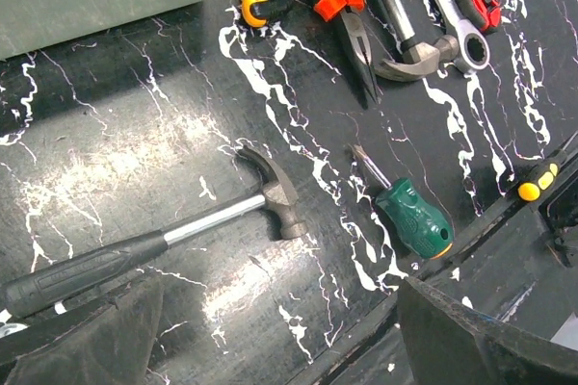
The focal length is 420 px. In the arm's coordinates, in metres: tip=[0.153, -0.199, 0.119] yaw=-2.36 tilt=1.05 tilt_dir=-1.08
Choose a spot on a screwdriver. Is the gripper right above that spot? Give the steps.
Screwdriver: at (420, 223)
Spot straight below the gripper: (197, 281)
Error right in the picture ≈ 0.147 m
Error up in the picture ≈ 0.040 m
Picture right, in the arm's axes = (cos(yaw), sin(yaw)) = (cos(-2.36), sin(-2.36)) = (-0.710, -0.704)
Picture up, in the arm's axes = (-sin(yaw), cos(yaw)) = (0.704, -0.710)
Move = error right * picture right + error up * picture up = 0.147 * (-0.710, -0.704) + 0.040 * (0.704, -0.710) = (-0.076, -0.132) m
Target = tip + move = (0.153, -0.199) + (-0.076, -0.132) = (0.077, -0.331) m
Distance to move = sqrt((-0.076)^2 + (-0.132)^2) = 0.152 m
Lined up (within 0.02 m)? 0.152 >= 0.02, so no
